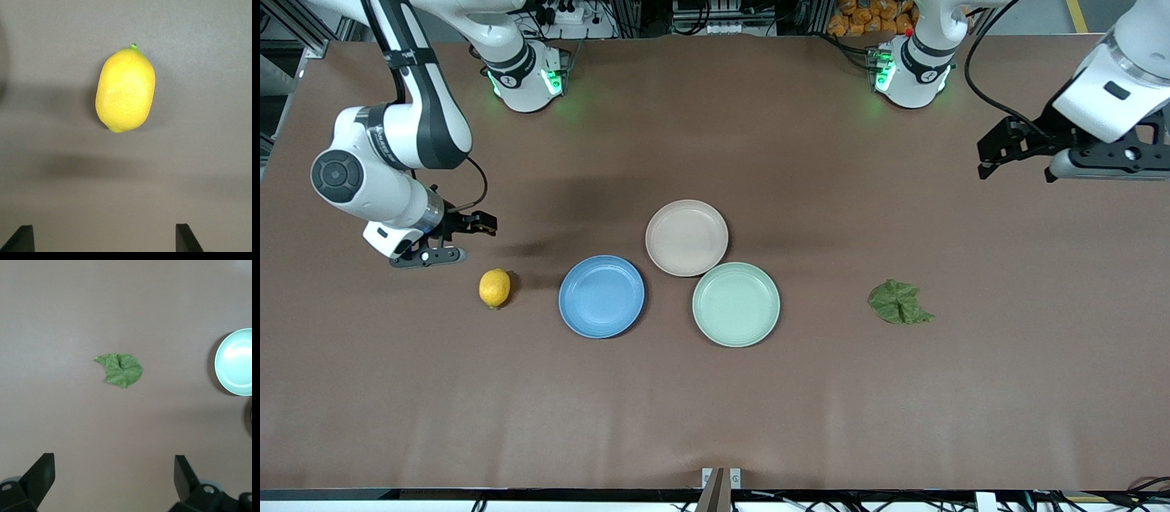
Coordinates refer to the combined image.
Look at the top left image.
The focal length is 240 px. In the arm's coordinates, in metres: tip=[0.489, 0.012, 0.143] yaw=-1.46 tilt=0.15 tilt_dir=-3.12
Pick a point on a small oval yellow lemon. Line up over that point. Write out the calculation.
Small oval yellow lemon: pixel (124, 88)
Spot straight below the gripper: (112, 155)
Gap right in the image: about 0.015 m
Gap up in the image: about 0.086 m
Image right, in the arm's axes = (cos(yaw), sin(yaw)) = (cos(-1.46), sin(-1.46)) = (0.111, -0.994)
Image up, in the arm's axes = (-sin(yaw), cos(yaw)) = (0.994, 0.111)
Move = gap right * image right + gap up * image up = 0.015 * (0.111, -0.994) + 0.086 * (0.994, 0.111) = (0.087, -0.005) m
Goal = tip + move = (0.489, 0.012) + (0.087, -0.005) = (0.576, 0.007) m
Length of the move = sqrt(0.087^2 + (-0.005)^2) = 0.087 m
Already lined up (within 0.02 m)? 0.087 >= 0.02, so no
